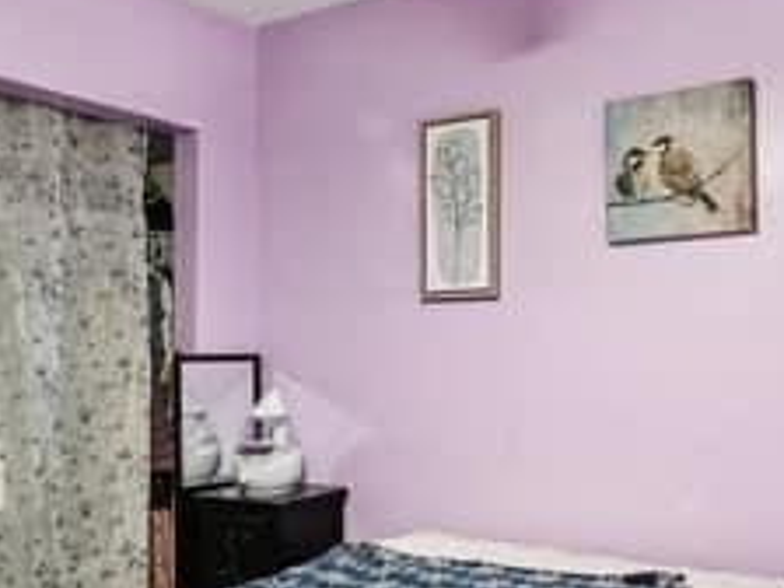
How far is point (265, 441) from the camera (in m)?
3.15
